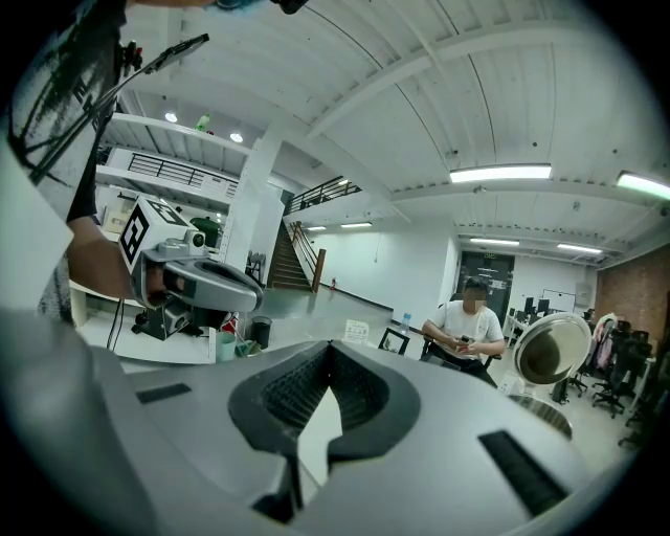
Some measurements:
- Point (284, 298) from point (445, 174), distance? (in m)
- 3.67 meters.
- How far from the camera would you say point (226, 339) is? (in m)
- 1.25 meters.
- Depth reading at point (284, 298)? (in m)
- 3.11 meters.
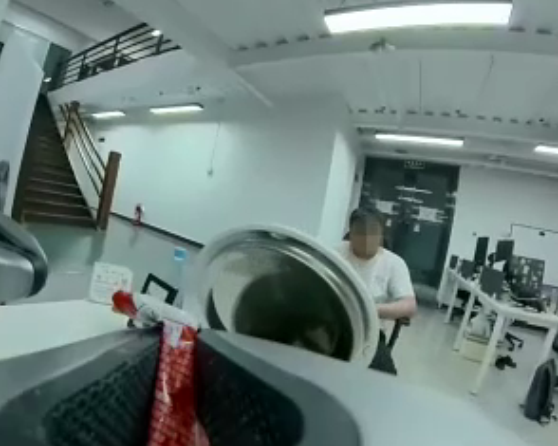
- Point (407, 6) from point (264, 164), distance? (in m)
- 2.95 meters.
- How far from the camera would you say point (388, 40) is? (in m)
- 2.08 meters.
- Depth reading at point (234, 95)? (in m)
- 4.38 meters.
